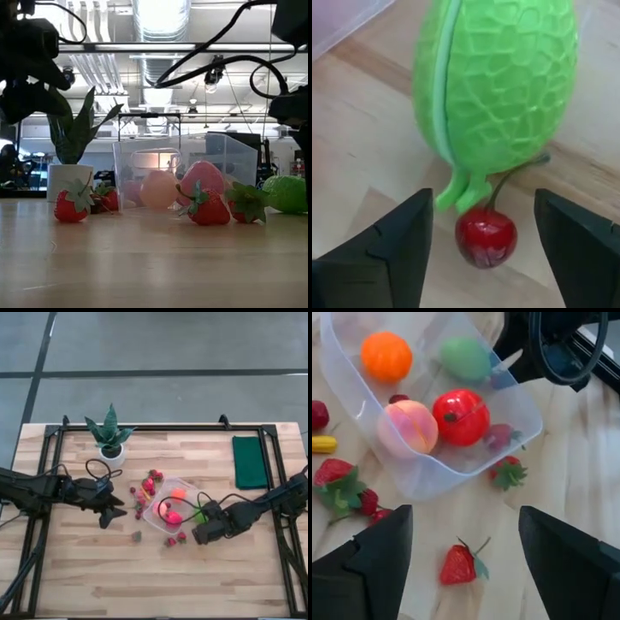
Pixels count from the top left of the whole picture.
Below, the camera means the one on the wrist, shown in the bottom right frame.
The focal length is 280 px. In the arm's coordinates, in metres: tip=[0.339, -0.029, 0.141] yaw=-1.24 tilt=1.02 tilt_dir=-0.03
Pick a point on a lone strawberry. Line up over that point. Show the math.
Lone strawberry: at (459, 563)
Where the gripper would land: (368, 579)
Error right in the image ≈ 0.065 m
Error up in the image ≈ 0.014 m
Image right, in the arm's axes = (cos(yaw), sin(yaw)) = (cos(-1.24), sin(-1.24)) = (0.325, -0.946)
Image up, in the arm's axes = (-sin(yaw), cos(yaw)) = (0.946, 0.325)
Move = error right · image right + error up · image up = 0.065 · (0.325, -0.946) + 0.014 · (0.946, 0.325) = (0.034, -0.057) m
Target = tip + move = (0.339, -0.029) + (0.034, -0.057) = (0.373, -0.086) m
Length of the move = √(0.034² + (-0.057)²) = 0.066 m
Lined up before the move (within 0.02 m)? 0.066 ≥ 0.02, so no
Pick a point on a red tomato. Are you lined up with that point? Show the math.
Red tomato: at (460, 416)
Where the gripper would land: (368, 579)
Error right in the image ≈ 0.052 m
Error up in the image ≈ 0.142 m
Image right, in the arm's axes = (cos(yaw), sin(yaw)) = (cos(-1.24), sin(-1.24)) = (0.325, -0.946)
Image up, in the arm's axes = (-sin(yaw), cos(yaw)) = (0.946, 0.325)
Move = error right · image right + error up · image up = 0.052 · (0.325, -0.946) + 0.142 · (0.946, 0.325) = (0.151, -0.003) m
Target = tip + move = (0.339, -0.029) + (0.151, -0.003) = (0.490, -0.032) m
Length of the move = √(0.151² + (-0.003)²) = 0.151 m
Lined up (within 0.02 m)? 0.151 ≥ 0.02, so no
